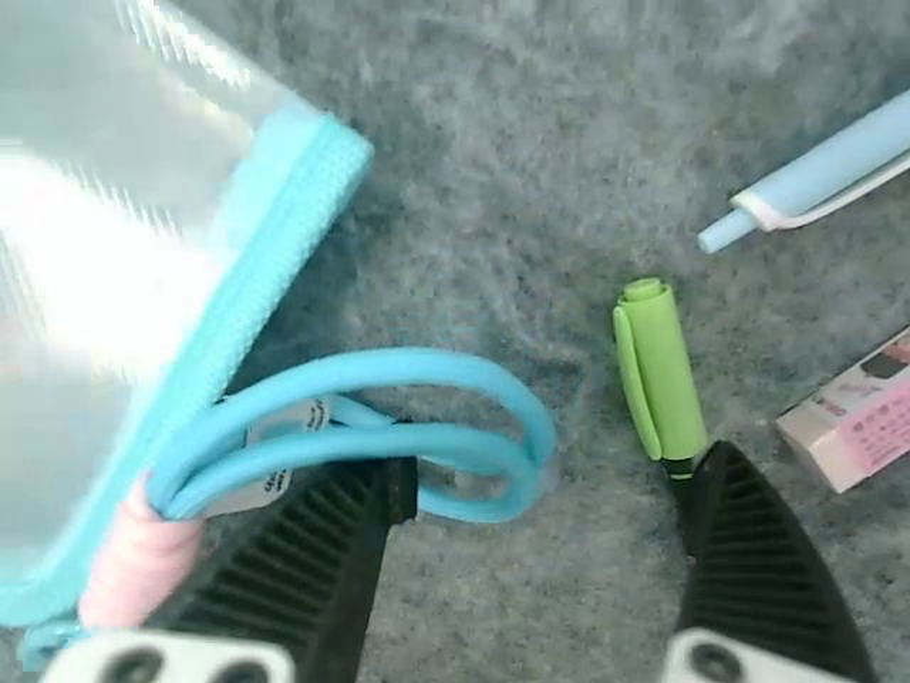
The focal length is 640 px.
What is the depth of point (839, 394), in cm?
14.5
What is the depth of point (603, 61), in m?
0.129
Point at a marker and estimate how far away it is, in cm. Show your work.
Pixel: (656, 383)
Edge pixels: (634, 282), (682, 481)
Size in pixels = √((682 − 634)² + (481 − 282)²) = 205 px
Actual size ≈ 4.7 cm
Distance = focal length × actual size / size in pixels = 640 × 4.7 / 205 = 14.7 cm
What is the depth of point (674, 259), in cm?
14.0
